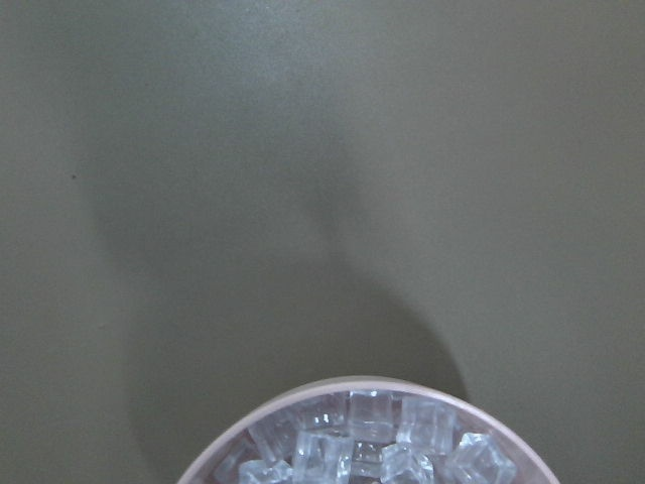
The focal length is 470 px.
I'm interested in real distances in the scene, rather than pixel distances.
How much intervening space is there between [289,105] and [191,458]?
23.2cm

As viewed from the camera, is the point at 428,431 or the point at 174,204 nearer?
the point at 428,431

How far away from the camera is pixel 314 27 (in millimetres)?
300

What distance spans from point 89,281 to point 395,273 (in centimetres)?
19.4

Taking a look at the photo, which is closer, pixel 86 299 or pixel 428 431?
pixel 428 431

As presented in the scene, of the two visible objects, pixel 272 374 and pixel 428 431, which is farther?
pixel 272 374

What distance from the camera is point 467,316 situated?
0.984 feet

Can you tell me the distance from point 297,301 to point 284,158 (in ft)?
0.301

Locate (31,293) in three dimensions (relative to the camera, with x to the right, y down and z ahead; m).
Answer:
(-0.183, 0.034, 0.292)

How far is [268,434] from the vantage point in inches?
9.10

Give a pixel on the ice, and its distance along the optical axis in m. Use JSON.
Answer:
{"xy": [369, 448], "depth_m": 0.235}

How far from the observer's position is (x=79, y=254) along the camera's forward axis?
0.962ft

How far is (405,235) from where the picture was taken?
0.982 ft

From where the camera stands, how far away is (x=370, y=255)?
29.9cm

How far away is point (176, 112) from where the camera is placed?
0.296 metres

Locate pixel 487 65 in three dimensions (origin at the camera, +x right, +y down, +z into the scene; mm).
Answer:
(106, -114, 302)

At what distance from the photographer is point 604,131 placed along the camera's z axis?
30.4cm

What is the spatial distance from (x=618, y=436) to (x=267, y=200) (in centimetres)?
27.4
